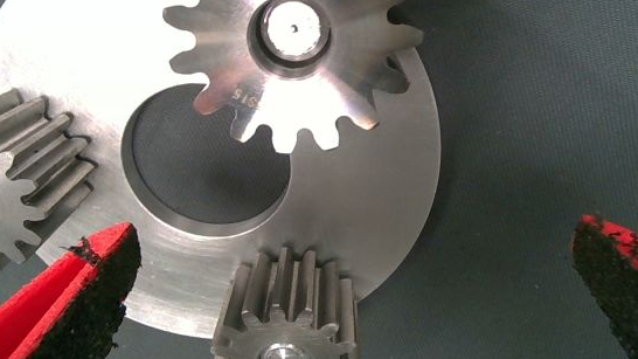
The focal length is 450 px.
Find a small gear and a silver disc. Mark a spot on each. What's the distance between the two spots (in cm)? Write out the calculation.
Small gear: at (284, 339), depth ~ 12.0 cm
Silver disc: at (80, 38), depth ~ 12.1 cm
Gap across the image ~ 9.8 cm
Depth gap = 12.1 - 12.0 = 0.1 cm
Total distance = sqrt(gap across the image**2 + depth gap**2) = sqrt(9.8**2 + 0.1**2) = 9.8 cm
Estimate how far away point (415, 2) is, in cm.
12.0
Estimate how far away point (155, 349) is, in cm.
17.2
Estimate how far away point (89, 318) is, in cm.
7.6
